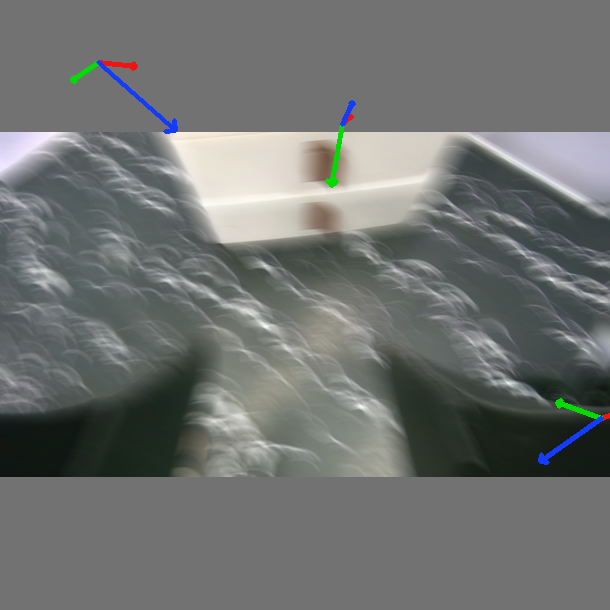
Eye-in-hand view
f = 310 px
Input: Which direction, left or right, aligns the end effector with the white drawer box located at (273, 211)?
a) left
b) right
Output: a) left
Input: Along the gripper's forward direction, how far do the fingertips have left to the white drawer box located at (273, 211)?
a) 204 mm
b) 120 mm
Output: a) 204 mm
